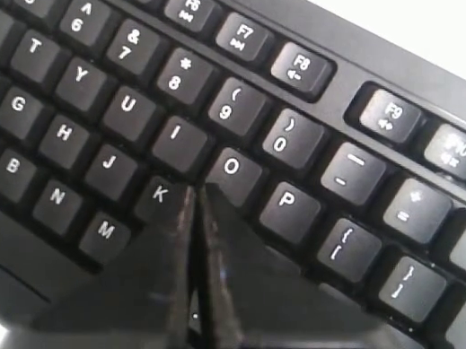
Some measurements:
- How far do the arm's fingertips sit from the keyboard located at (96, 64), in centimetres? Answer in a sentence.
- The straight-line distance between the gripper tips and the keyboard located at (96, 64) is 6.6 cm.
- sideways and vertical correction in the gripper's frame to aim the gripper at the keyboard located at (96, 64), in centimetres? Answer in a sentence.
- To line the gripper up with the keyboard located at (96, 64) in its own frame, it should move 3.2 cm to the left and 3.9 cm up.
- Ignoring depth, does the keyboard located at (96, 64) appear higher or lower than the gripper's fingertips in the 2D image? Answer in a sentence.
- In the 2D image, the keyboard located at (96, 64) appears higher than the gripper's fingertips.
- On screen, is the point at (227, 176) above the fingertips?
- Yes.
